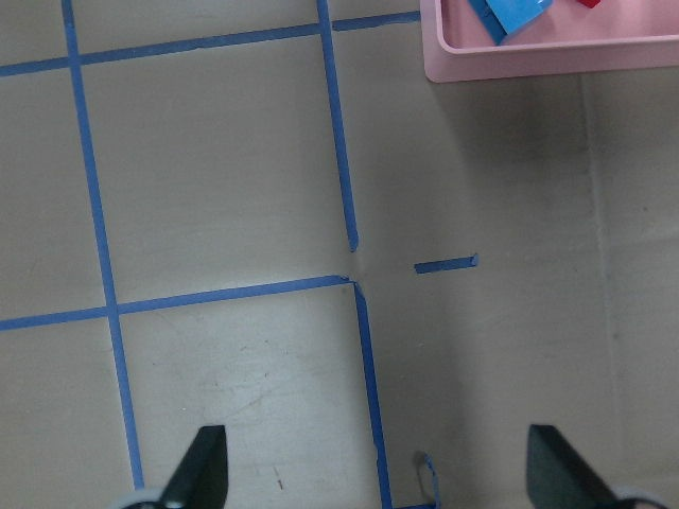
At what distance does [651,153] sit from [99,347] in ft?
1.87

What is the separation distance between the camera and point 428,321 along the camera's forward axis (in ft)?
1.58

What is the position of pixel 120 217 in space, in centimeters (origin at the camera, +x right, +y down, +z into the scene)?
(-21.4, -3.7, 47.5)

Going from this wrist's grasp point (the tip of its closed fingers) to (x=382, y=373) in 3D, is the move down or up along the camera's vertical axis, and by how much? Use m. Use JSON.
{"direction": "down", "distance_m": 0.058}

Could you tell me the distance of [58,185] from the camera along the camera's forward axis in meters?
0.47

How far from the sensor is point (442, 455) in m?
0.49

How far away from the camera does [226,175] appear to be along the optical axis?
0.47 m

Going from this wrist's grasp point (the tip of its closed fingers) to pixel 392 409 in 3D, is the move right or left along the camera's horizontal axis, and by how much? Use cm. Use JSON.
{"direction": "right", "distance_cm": 3.7}

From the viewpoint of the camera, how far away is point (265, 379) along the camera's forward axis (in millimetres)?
483

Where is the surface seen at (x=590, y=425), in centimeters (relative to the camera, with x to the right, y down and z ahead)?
(24.7, 16.8, 48.8)

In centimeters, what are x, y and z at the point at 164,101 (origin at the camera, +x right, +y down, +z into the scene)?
(-17.0, -14.9, 47.0)

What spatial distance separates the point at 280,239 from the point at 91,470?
0.971ft

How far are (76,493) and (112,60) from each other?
0.42 metres

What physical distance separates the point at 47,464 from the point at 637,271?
2.006ft

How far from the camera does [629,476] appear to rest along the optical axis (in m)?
0.49

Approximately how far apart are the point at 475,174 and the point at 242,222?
231mm

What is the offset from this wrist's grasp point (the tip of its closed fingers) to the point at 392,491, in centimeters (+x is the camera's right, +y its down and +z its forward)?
(3.7, 17.7, 32.9)

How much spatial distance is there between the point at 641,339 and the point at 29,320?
0.60 metres

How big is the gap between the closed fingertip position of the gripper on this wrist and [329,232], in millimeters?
328

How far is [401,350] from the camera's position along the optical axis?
0.48 meters

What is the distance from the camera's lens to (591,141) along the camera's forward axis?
0.48 meters

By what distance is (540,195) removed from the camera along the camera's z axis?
478 millimetres
